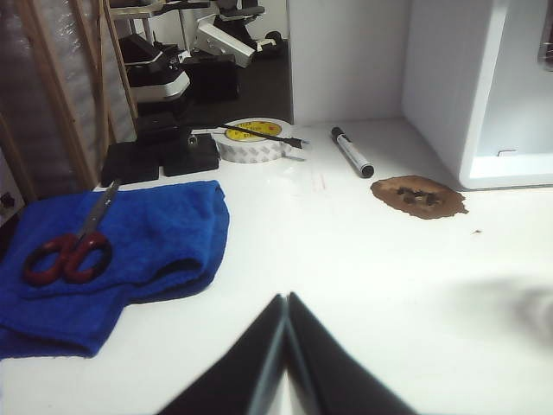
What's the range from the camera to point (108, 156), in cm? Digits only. 56.9
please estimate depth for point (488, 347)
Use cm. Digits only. 26.9
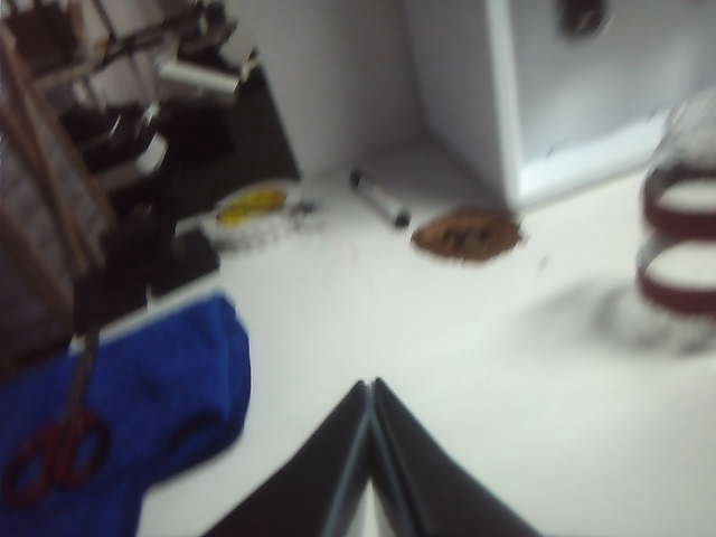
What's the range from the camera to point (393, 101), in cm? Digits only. 64.8
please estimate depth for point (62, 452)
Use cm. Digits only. 34.8
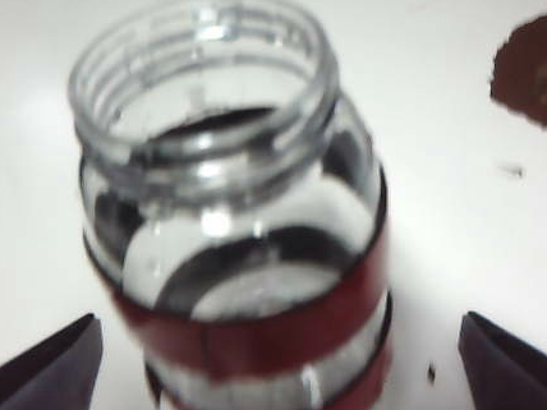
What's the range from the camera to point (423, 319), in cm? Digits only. 19.8
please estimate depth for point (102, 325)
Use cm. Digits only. 21.3
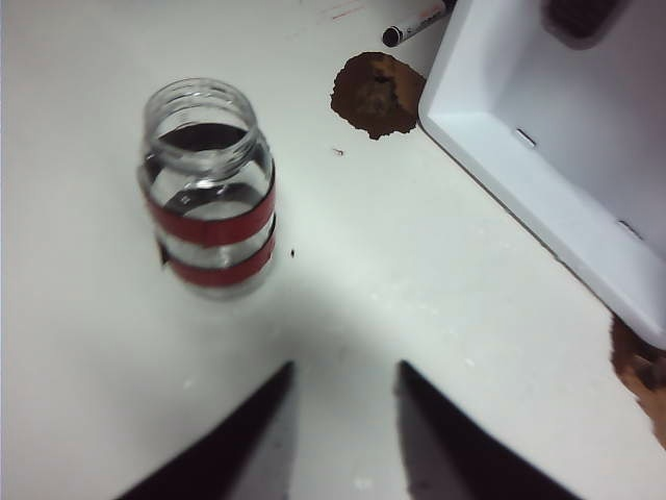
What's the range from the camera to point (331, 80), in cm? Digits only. 40.9
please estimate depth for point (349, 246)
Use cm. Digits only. 32.6
